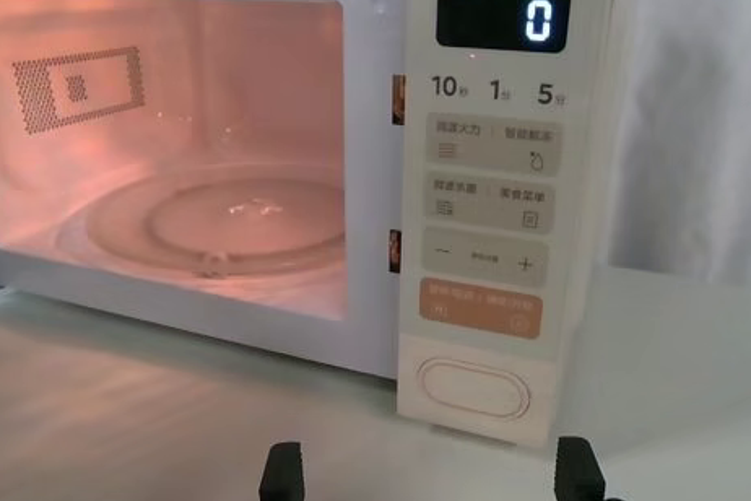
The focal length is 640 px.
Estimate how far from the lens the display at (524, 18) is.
25.3cm

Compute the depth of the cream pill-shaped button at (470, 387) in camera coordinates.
32.7cm

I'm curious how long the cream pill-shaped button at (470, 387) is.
5.8cm

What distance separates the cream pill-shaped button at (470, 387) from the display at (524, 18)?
17.9cm

